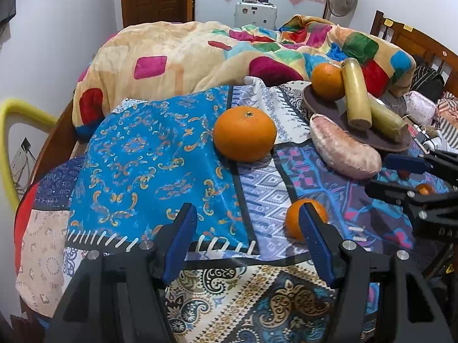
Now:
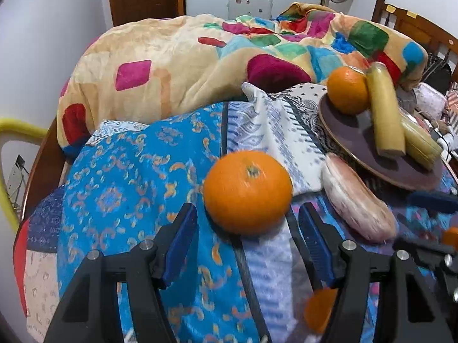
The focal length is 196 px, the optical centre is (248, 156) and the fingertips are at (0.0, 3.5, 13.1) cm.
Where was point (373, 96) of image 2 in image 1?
[345, 82]
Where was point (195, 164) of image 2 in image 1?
[207, 118]
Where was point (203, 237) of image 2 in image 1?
[210, 161]
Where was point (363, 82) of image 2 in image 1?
[339, 73]
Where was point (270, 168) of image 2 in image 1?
[261, 115]
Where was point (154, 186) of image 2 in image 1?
[175, 131]
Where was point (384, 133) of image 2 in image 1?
[353, 108]
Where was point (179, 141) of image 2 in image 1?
[196, 105]
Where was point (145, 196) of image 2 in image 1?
[166, 139]
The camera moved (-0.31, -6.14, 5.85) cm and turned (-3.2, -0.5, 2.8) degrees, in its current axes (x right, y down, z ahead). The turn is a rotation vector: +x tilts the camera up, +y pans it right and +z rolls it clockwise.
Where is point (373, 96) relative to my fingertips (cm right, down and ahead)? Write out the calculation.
Same point in image 1: (345, 82)
Lens distortion: too large to triangulate
Depth by eye ≈ 18.5 cm
Right of the camera ≈ 14.4 cm
Down from the camera ≈ -6.9 cm
From the fingertips = (right, down, depth) − fingertips = (14.4, -6.9, 18.5) − (0.0, 3.5, 13.1) = (14.4, -10.4, 5.4) cm
Between the fingers? no
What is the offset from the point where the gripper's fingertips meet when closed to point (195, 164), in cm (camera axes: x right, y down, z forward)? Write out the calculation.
Same point in image 1: (207, 118)
Lens distortion: small
Corrected for the turn = (207, 118) rotated by (3.2, 0.5, -2.8) degrees = (206, 109)
Disparity in y = 109 − 164 = -55 px
Pixels from centre = 109 − 156 = -47 px
Depth = (focal length × move down − pixels from centre × move ahead) ÷ disparity = (196 × (-6.14) − (-47) × 5.85) ÷ (-55) = (-1203.44 − (-274.95)) ÷ (-55) = -928.49 ÷ (-55) = 16.9 cm
Right of the camera ≈ -4.7 cm
Down from the camera ≈ 0.7 cm
From the fingertips = (right, down, depth) − fingertips = (-4.7, 0.7, 16.9) − (0.0, 3.5, 13.1) = (-4.7, -2.8, 3.8) cm
Between the fingers? no
